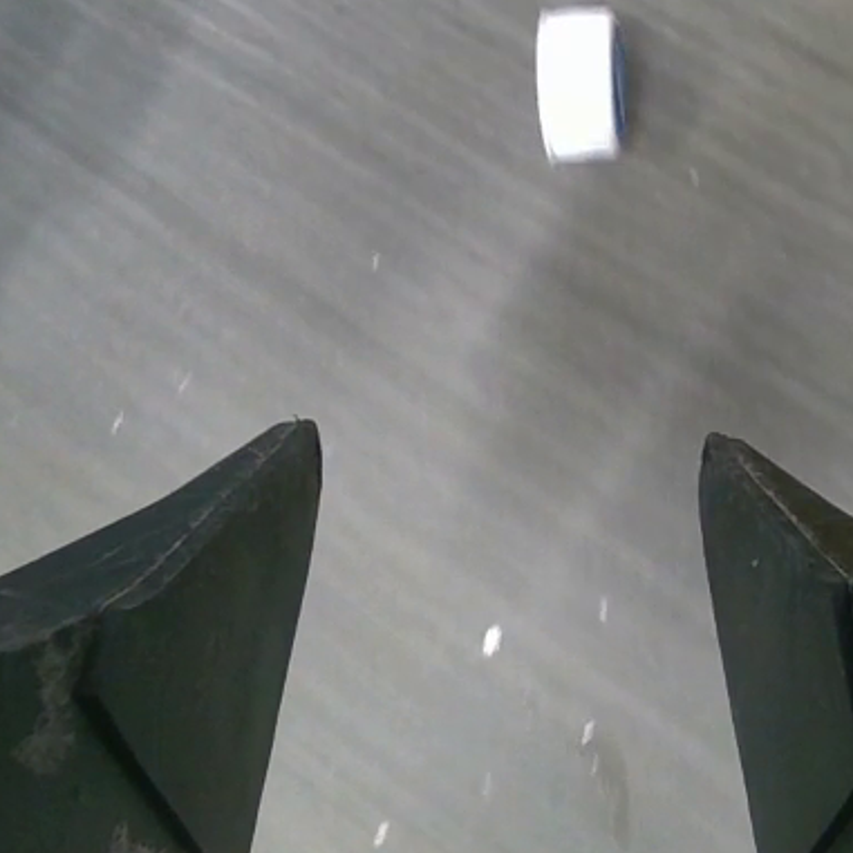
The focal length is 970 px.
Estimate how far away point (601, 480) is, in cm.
22.6
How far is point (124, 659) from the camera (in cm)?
7.9
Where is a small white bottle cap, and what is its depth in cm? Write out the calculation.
Position in the image: (578, 41)
Edges: (577, 7), (583, 159)
Apparent size = sqrt((583 - 577)^2 + (159 - 7)^2) = 152 px
Real size ≈ 3.2 cm
Depth = focal length * real size / apparent size = 970 * 3.2 / 152 = 20.4 cm
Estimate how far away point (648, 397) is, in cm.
22.1
